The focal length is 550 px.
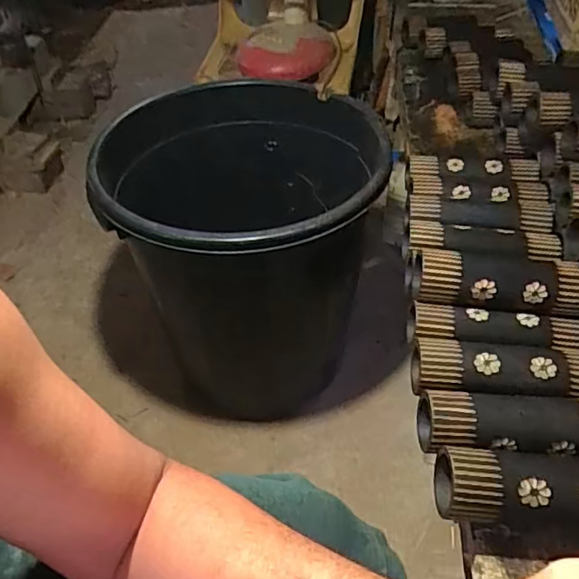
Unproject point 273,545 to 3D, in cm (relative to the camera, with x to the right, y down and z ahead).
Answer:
(-0.9, 13.8, 29.7)

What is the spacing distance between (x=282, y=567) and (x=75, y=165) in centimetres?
172.1

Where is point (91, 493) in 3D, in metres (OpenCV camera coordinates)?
(-0.108, 0.111, 0.300)

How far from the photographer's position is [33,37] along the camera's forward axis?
5.626 feet

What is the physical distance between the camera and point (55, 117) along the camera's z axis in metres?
1.908

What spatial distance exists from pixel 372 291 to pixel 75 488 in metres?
1.147

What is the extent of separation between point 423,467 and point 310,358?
0.963 feet

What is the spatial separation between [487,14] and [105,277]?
1.106m

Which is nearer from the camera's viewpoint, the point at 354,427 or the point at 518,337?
the point at 518,337

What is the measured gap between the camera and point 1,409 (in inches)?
10.02

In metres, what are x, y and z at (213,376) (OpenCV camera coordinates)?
(-0.159, 0.182, 1.151)

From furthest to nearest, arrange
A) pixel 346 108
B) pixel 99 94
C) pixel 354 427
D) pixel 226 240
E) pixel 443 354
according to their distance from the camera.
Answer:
pixel 99 94, pixel 354 427, pixel 346 108, pixel 226 240, pixel 443 354

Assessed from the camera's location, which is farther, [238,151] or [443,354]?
[238,151]

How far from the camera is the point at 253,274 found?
961 mm

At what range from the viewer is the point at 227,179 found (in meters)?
1.146

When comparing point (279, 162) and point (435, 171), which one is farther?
point (279, 162)

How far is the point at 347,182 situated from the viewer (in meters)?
1.070

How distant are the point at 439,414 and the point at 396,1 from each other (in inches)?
46.70

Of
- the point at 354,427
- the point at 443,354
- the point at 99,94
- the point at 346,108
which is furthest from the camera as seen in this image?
the point at 99,94

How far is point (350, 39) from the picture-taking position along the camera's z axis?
4.684 feet

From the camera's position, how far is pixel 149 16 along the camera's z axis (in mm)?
2364

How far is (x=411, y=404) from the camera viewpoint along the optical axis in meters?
1.090

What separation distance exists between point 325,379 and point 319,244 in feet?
1.101
